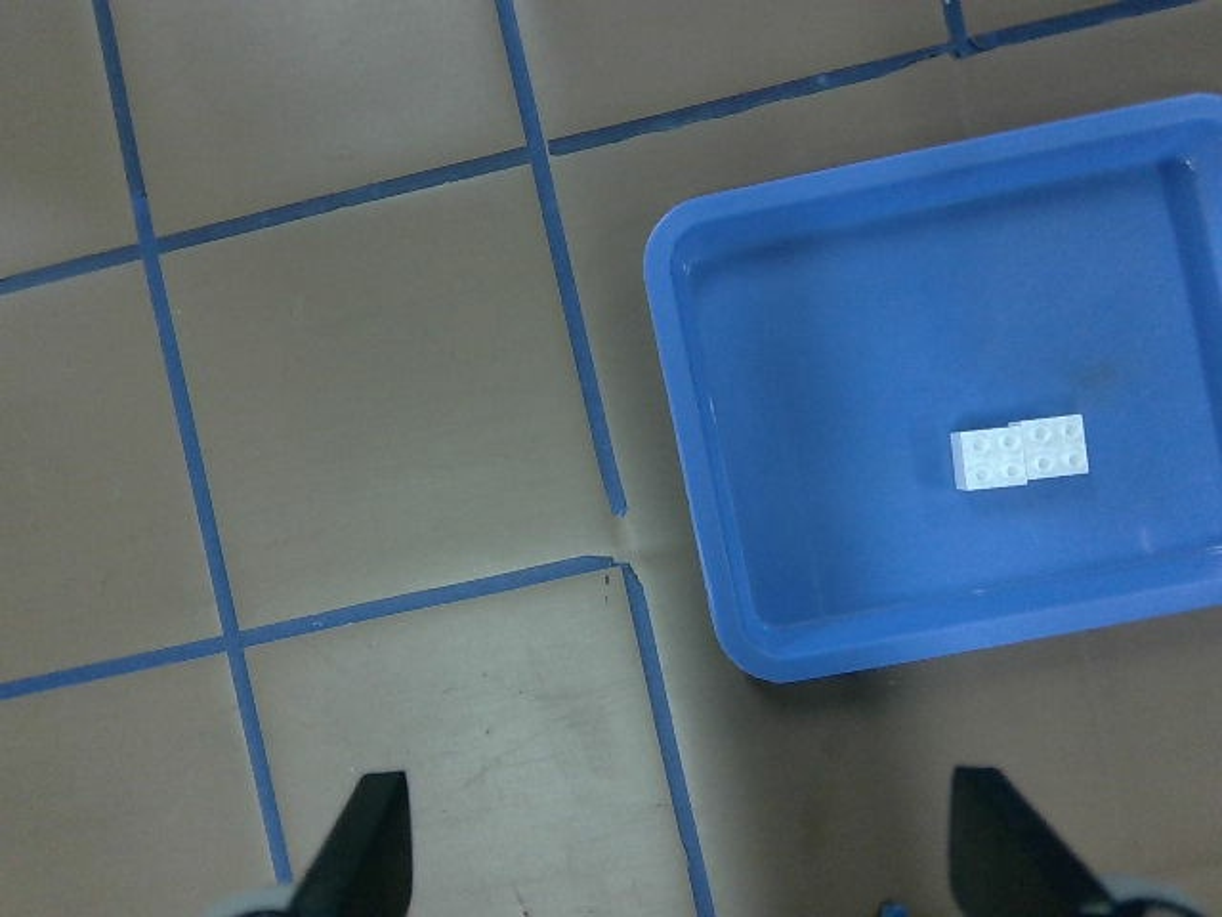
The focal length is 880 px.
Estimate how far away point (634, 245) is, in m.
0.511
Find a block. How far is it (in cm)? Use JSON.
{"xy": [986, 457], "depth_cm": 47.7}
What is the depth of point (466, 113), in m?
0.518
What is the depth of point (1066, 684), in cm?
49.5
